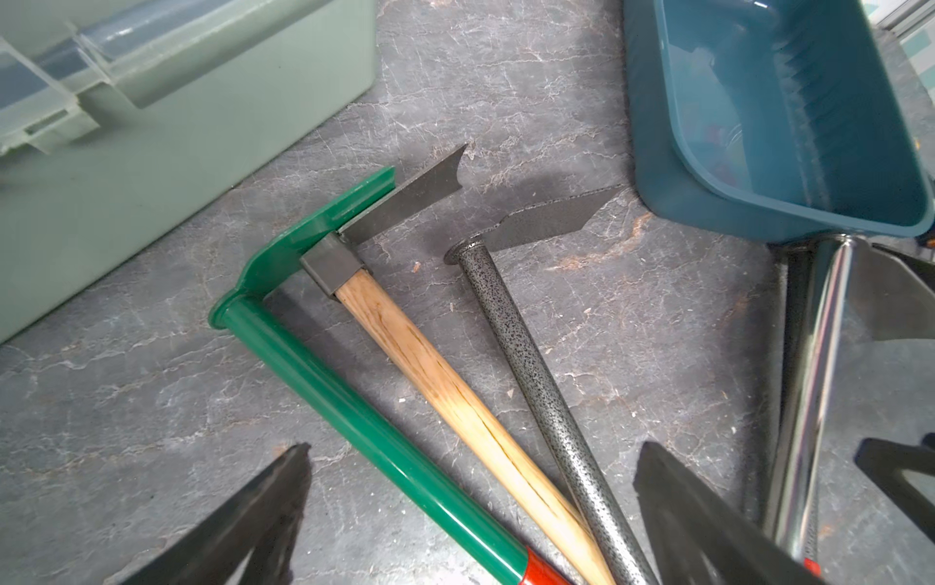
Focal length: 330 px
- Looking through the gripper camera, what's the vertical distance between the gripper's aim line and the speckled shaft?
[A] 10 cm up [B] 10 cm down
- [B] 10 cm down
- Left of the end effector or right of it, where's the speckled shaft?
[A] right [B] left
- [A] right
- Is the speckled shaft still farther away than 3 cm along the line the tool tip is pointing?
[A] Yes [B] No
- [A] Yes
